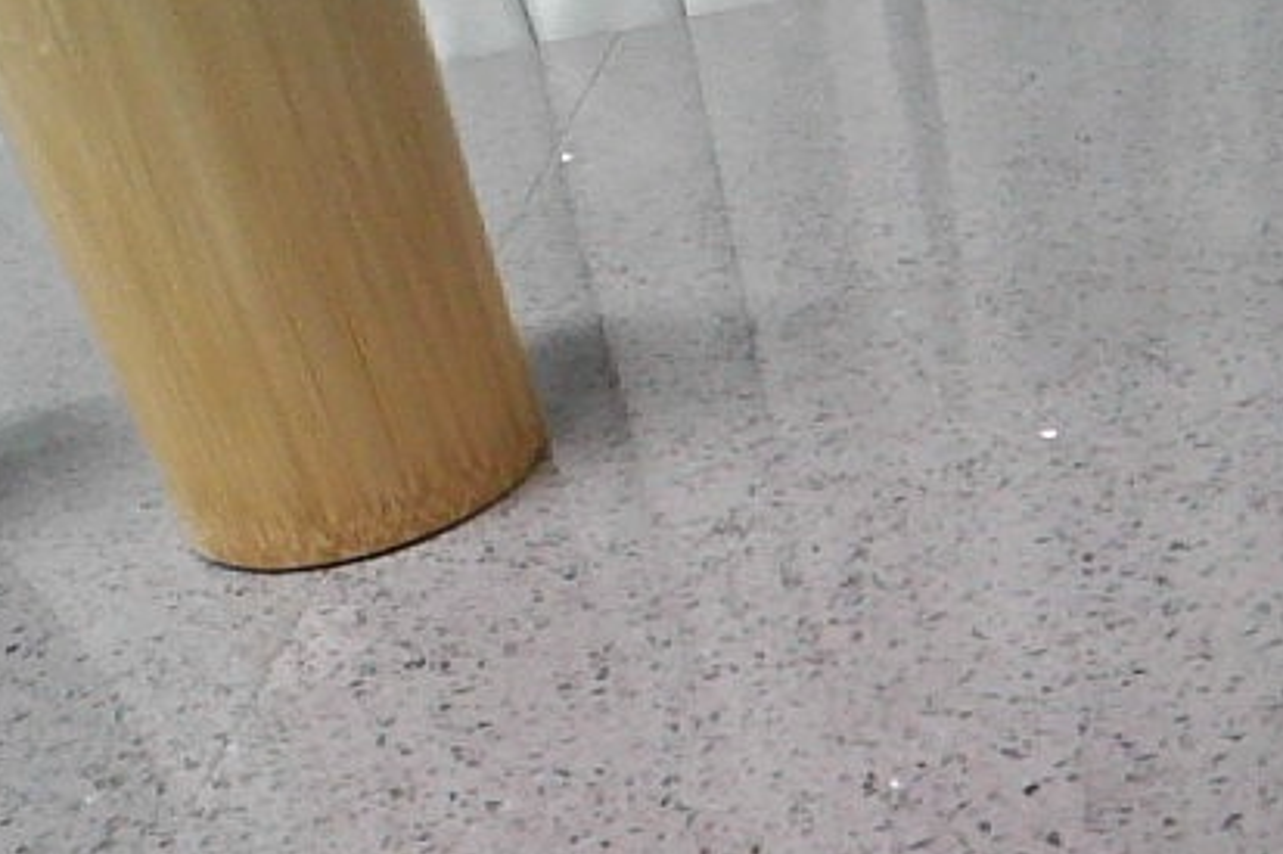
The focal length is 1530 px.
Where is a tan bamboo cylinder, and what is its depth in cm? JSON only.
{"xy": [225, 119], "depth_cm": 26.5}
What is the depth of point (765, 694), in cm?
24.8
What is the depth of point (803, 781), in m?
0.23
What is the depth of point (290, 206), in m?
0.28
